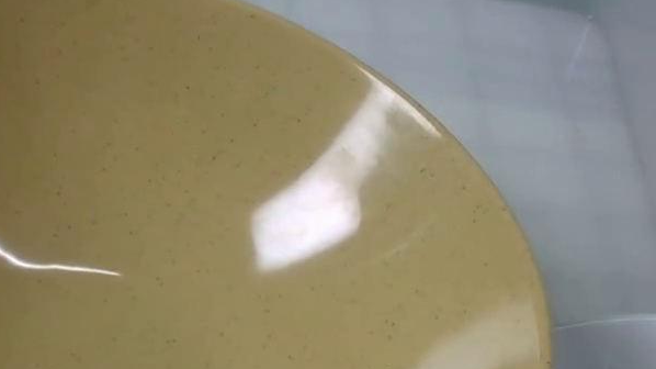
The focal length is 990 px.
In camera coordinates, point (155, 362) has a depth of 32 cm.
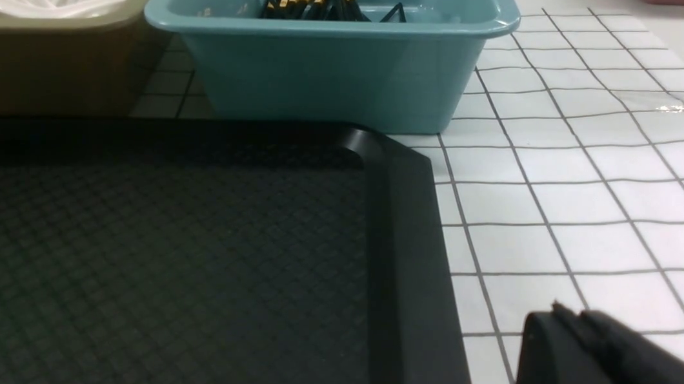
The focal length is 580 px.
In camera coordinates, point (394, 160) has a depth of 34 cm.
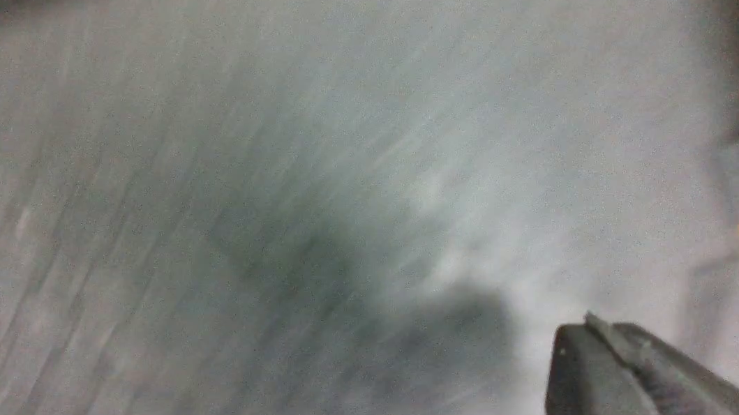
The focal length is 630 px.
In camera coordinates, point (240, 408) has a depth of 14 cm.
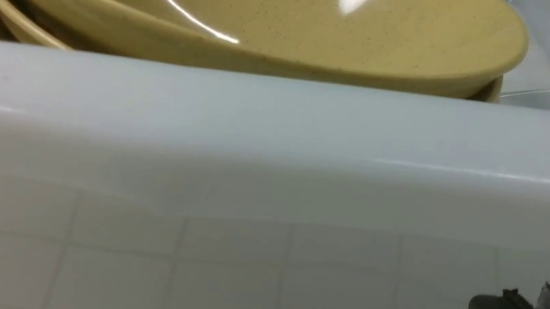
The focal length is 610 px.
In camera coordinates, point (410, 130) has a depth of 13 cm.
